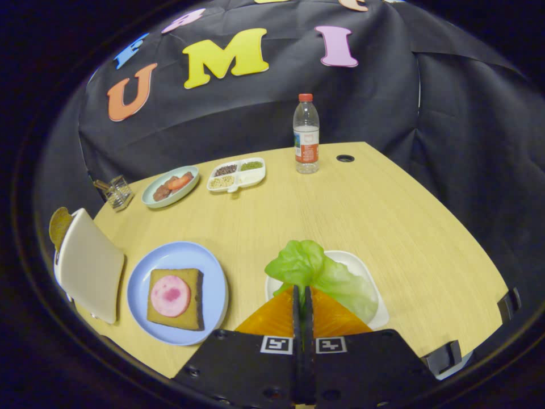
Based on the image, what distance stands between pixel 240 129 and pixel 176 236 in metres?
0.56

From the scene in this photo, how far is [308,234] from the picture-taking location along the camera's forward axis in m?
0.31

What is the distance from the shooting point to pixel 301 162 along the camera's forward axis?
457 millimetres

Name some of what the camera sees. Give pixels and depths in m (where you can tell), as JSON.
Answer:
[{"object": "white toaster", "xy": [91, 270]}, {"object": "white tray", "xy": [360, 267], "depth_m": 0.214}, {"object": "greens", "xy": [316, 272]}, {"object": "brown slice", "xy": [58, 226]}, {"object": "white divided dish", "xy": [237, 173], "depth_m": 0.504}, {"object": "upright bottle", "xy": [305, 134], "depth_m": 0.400}]

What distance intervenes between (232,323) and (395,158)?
982 mm

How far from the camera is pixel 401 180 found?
0.38 metres

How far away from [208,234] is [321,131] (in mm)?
678

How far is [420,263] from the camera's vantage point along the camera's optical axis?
0.656 feet

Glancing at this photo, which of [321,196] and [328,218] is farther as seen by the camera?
[321,196]

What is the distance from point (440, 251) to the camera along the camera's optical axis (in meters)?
0.20

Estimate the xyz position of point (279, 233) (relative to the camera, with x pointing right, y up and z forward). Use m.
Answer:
(0.011, -0.059, 0.327)

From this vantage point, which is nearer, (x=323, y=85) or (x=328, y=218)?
(x=328, y=218)

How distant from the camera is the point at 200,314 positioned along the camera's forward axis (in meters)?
0.19

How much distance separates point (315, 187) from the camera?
0.42 metres

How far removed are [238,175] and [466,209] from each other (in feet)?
2.82

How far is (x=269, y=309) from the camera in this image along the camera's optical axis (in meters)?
0.10

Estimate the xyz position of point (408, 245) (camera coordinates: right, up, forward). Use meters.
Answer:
(0.222, -0.080, 0.235)

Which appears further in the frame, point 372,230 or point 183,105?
point 183,105
